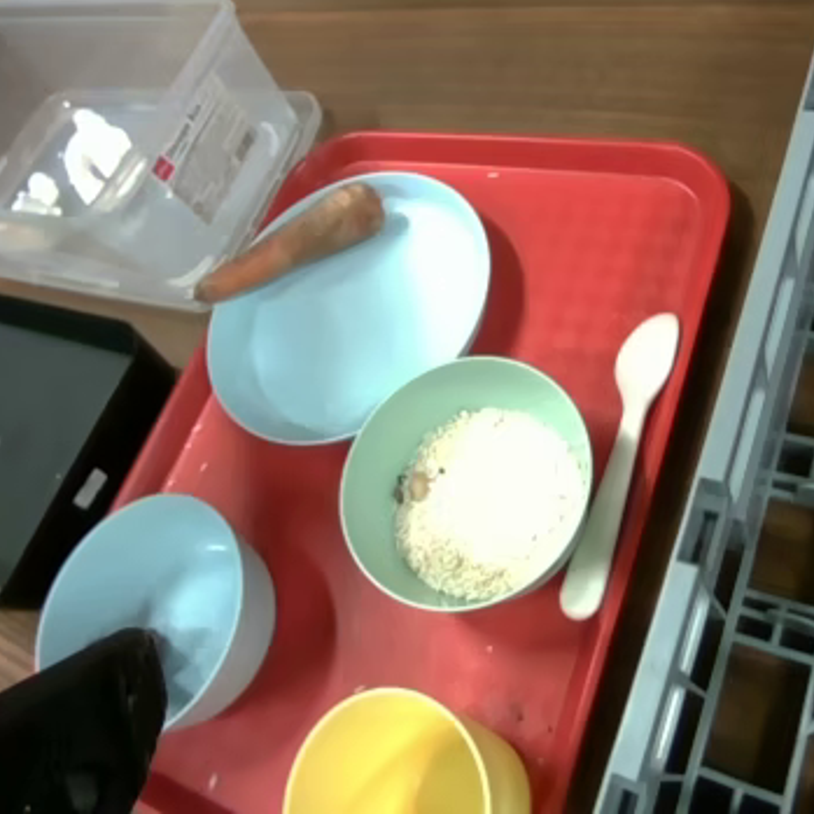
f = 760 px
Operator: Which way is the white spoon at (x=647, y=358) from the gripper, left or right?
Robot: right
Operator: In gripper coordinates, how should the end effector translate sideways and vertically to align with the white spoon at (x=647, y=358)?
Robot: right by 60 mm, down by 69 mm
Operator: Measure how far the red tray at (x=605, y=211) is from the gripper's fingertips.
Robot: 367 mm
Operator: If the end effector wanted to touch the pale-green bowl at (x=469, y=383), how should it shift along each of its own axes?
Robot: left by 28 mm, down by 81 mm, forward by 270 mm
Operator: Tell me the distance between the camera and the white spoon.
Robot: 374 mm
